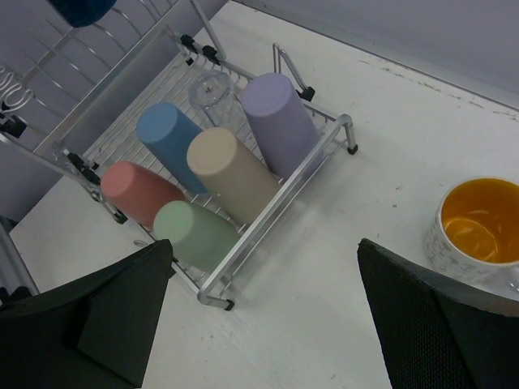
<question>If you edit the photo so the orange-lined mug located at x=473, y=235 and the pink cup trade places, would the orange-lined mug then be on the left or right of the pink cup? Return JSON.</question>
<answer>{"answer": "left"}</answer>
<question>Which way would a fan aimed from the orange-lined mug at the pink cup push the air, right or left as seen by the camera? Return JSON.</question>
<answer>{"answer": "left"}</answer>
